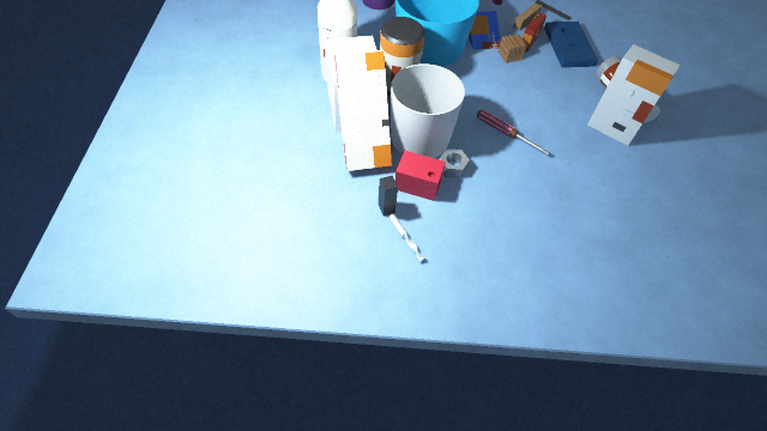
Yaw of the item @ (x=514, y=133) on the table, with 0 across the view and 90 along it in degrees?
40°.

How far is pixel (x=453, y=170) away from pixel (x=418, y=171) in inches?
2.6 inches.

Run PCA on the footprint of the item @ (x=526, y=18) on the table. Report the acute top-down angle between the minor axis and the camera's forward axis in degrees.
49°.

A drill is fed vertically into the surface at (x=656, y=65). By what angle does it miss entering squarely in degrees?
1°.

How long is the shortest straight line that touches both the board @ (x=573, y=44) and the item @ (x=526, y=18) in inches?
1.1 inches.

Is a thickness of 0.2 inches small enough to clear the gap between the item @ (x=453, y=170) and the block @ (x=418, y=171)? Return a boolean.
True

